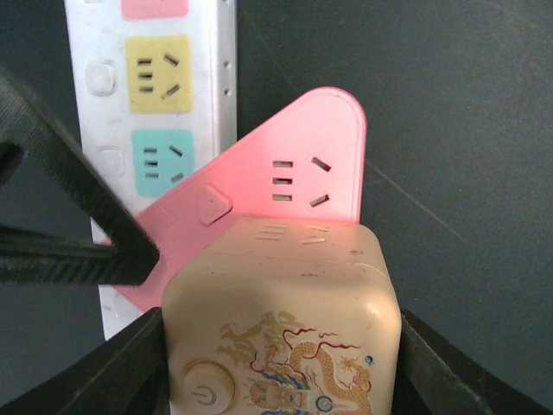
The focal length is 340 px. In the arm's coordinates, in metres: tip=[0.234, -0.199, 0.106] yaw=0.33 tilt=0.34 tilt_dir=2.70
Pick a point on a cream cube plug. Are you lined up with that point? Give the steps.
Cream cube plug: at (281, 320)
Spot straight below the gripper: (279, 327)
Gap right in the picture: about 0.005 m
Gap up in the picture: about 0.012 m
Picture right, in the arm's axes = (cos(yaw), sin(yaw)) = (cos(0.33), sin(0.33)) = (0.946, 0.324)
Picture up, in the arm's axes = (-sin(yaw), cos(yaw)) = (-0.324, 0.946)
Move = gap right * picture right + gap up * picture up = 0.005 * (0.946, 0.324) + 0.012 * (-0.324, 0.946) = (0.001, 0.013) m
Goal = tip + move = (0.234, -0.199) + (0.001, 0.013) = (0.235, -0.186) m
Distance to move = sqrt(0.001^2 + 0.013^2) = 0.013 m
Lined up (within 0.02 m)? 0.013 < 0.02, so yes
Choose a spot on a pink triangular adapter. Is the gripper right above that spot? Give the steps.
Pink triangular adapter: at (294, 186)
Spot straight below the gripper: (279, 327)
Gap right in the picture: about -0.004 m
Gap up in the picture: about 0.035 m
Picture right, in the arm's axes = (cos(yaw), sin(yaw)) = (cos(0.33), sin(0.33)) = (0.946, 0.324)
Picture up, in the arm's axes = (-sin(yaw), cos(yaw)) = (-0.324, 0.946)
Move = gap right * picture right + gap up * picture up = -0.004 * (0.946, 0.324) + 0.035 * (-0.324, 0.946) = (-0.015, 0.032) m
Goal = tip + move = (0.234, -0.199) + (-0.015, 0.032) = (0.219, -0.167) m
Distance to move = sqrt((-0.015)^2 + 0.032^2) = 0.035 m
Lined up (within 0.02 m)? 0.035 >= 0.02, so no
